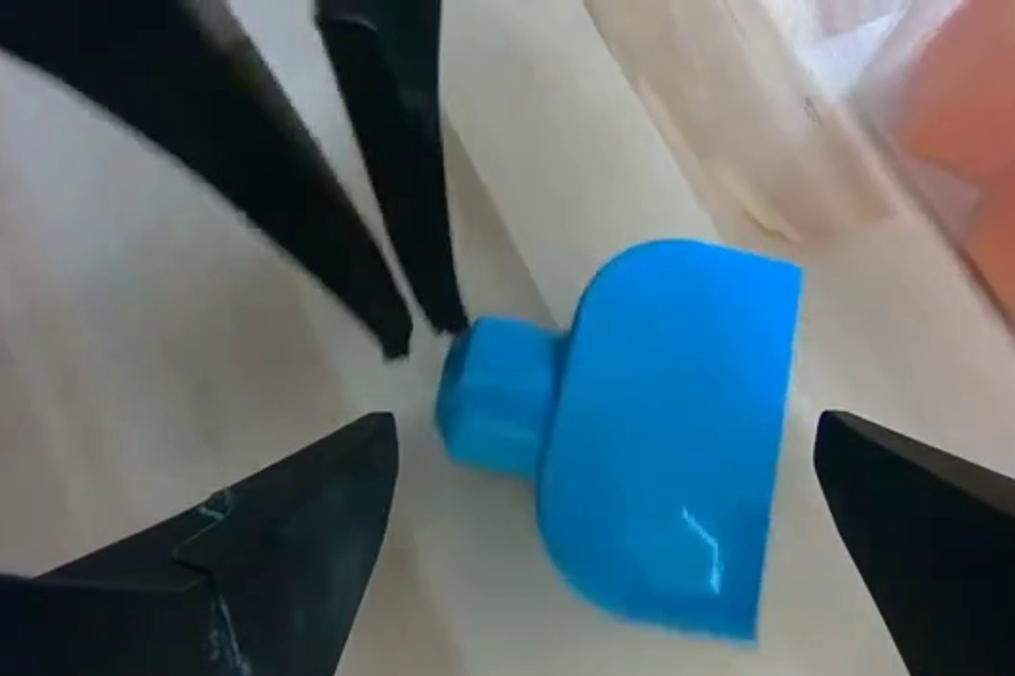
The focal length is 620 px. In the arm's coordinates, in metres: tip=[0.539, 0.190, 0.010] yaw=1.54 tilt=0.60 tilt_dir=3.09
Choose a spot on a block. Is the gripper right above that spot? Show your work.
Block: pixel (673, 457)
Going straight down, the gripper lands at: (623, 442)
Offset right in the picture ≈ 0.005 m
Offset up in the picture ≈ -0.004 m
Picture right, in the arm's axes = (cos(yaw), sin(yaw)) = (cos(1.54), sin(1.54)) = (0.031, 1.000)
Picture up, in the arm's axes = (-sin(yaw), cos(yaw)) = (-1.000, 0.031)
Move = offset right × picture right + offset up × picture up = 0.005 × (0.031, 1.000) + (-0.004) × (-1.000, 0.031) = (0.004, 0.005) m
New position = tip + move = (0.539, 0.190) + (0.004, 0.005) = (0.543, 0.195) m
Length of the move = √(0.004² + 0.005²) = 0.006 m
Lined up (within 0.02 m)? 0.006 < 0.02, so yes
